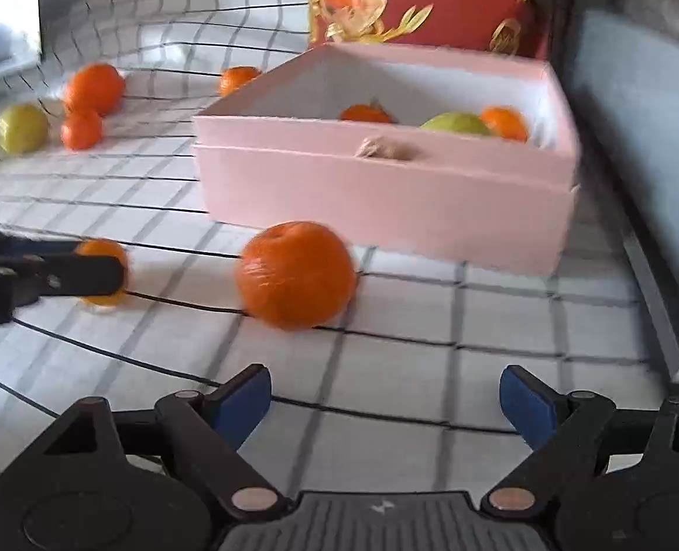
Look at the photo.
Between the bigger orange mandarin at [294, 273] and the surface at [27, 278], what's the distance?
about 4.4 inches
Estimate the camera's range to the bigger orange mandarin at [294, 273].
about 6.2 inches
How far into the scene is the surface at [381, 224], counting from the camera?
about 8.5 inches
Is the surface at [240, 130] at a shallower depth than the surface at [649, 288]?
no
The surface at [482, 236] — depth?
about 7.9 inches
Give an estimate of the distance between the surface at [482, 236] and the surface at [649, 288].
about 3.3 inches
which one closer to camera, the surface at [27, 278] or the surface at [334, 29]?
the surface at [27, 278]
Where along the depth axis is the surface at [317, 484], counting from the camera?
about 5.2 inches
